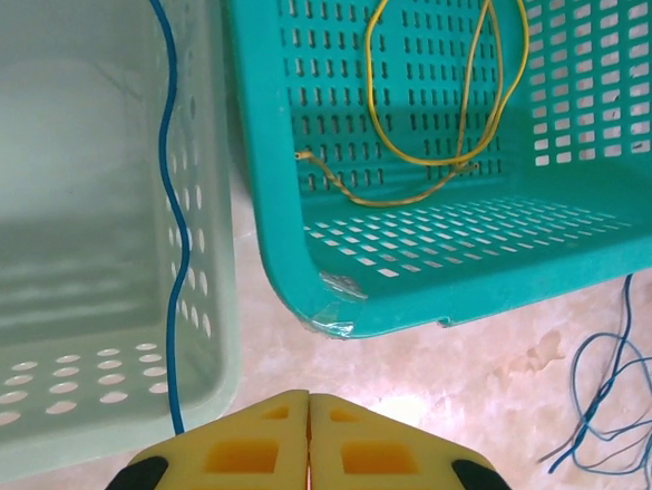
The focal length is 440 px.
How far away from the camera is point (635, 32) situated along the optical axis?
25.2 cm

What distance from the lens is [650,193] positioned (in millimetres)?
252

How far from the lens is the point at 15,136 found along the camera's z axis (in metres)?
0.175

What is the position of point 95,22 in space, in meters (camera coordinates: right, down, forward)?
(-0.101, -0.097, 0.187)

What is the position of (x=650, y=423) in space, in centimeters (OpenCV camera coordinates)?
(30.2, 16.7, 41.5)

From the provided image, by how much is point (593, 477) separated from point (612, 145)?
0.286 m

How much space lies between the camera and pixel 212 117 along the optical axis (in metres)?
0.132

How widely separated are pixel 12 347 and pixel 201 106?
0.135 metres

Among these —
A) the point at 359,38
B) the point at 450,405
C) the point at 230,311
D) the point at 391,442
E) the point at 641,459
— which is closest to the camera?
the point at 391,442

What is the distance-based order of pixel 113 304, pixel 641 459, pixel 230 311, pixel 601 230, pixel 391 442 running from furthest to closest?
1. pixel 641 459
2. pixel 601 230
3. pixel 113 304
4. pixel 230 311
5. pixel 391 442

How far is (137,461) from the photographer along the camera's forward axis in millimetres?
62

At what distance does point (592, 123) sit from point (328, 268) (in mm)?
217

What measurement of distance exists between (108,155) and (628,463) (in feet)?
1.598

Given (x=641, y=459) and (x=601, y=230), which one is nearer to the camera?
(x=601, y=230)

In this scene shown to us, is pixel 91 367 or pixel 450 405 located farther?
pixel 450 405

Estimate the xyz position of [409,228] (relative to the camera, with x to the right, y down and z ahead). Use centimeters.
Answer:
(4.1, -0.8, 21.9)

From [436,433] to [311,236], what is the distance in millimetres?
176

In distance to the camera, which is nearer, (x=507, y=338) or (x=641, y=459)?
(x=507, y=338)

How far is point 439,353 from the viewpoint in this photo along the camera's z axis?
11.43 inches

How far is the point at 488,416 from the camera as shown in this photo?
31.4 centimetres

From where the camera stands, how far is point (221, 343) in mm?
138

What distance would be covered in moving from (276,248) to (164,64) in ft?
0.413

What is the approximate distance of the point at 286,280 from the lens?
0.402 ft
